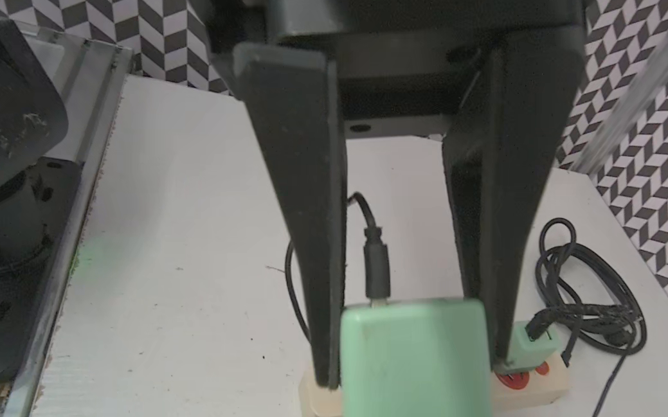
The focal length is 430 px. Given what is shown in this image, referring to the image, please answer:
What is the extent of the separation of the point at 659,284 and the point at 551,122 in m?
0.686

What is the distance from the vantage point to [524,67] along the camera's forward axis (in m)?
0.095

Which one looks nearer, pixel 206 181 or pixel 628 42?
pixel 206 181

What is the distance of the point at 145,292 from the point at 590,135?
0.759 metres

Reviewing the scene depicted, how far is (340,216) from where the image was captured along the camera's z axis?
0.105m

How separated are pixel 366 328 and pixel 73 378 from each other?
0.874ft

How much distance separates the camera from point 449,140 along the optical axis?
138 mm

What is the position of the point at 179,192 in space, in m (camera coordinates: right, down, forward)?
(-0.147, -0.011, 0.437)

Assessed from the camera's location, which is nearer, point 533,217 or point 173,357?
point 533,217

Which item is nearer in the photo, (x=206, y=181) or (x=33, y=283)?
(x=33, y=283)

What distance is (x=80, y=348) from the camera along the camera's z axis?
11.86 inches

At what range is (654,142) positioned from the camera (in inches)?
26.31

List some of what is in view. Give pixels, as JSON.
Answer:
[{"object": "mint-green charger", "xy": [414, 381]}]

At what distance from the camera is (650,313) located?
21.61 inches

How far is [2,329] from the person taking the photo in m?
0.290

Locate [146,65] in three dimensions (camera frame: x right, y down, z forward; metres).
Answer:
(-0.235, -0.162, 0.605)

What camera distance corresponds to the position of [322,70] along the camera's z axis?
0.092m

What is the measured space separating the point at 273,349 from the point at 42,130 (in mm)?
202
